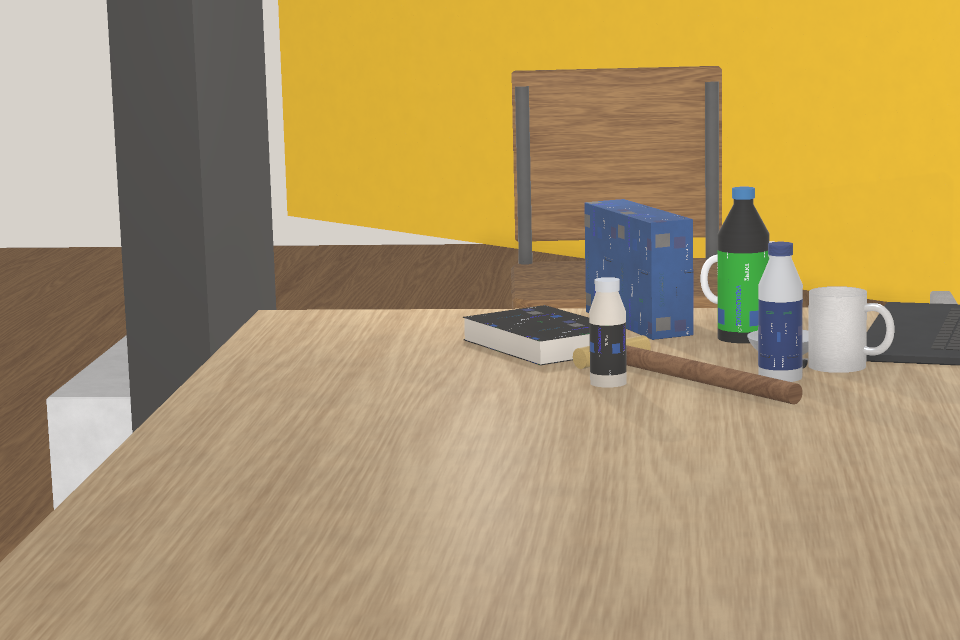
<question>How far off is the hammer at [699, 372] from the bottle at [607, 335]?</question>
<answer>around 0.4 ft</answer>
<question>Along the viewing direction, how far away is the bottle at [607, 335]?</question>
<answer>around 8.4 ft</answer>
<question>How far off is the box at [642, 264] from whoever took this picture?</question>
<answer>around 9.3 ft</answer>
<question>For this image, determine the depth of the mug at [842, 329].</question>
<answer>around 8.6 ft</answer>
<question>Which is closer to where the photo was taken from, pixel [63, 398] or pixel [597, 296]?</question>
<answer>pixel [597, 296]</answer>
